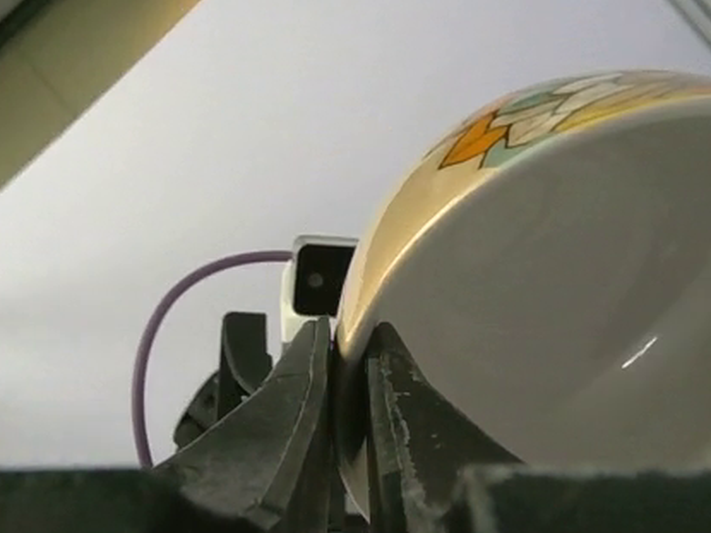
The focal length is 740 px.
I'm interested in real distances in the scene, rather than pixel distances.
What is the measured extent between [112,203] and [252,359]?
624mm

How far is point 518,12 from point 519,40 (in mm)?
31

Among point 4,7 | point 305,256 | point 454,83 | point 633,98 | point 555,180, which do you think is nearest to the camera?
point 633,98

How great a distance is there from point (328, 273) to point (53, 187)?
62.9 centimetres

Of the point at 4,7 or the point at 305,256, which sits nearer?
the point at 305,256

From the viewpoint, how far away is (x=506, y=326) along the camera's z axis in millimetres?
186

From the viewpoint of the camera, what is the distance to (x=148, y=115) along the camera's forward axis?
894 mm

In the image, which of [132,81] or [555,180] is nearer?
[555,180]

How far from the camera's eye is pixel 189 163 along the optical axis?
894 mm

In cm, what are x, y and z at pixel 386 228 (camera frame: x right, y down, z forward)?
(0.6, -0.7, 13.5)

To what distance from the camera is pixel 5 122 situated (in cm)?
246.5

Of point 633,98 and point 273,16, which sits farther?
point 273,16

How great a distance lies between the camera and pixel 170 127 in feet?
2.931

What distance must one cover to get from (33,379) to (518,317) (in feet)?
2.892

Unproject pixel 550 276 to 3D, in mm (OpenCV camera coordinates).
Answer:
(48, 2, 183)

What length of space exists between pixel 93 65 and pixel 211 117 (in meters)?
1.787

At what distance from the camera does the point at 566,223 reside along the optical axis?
0.176 m

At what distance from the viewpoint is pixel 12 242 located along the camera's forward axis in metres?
0.923

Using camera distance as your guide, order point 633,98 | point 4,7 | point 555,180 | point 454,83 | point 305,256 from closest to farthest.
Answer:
1. point 633,98
2. point 555,180
3. point 305,256
4. point 454,83
5. point 4,7

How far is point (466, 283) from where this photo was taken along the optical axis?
0.177 meters

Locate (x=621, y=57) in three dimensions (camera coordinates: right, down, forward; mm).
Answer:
(305, -240, 839)

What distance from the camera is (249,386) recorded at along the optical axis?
1.096 ft

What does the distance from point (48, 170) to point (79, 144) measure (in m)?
0.051
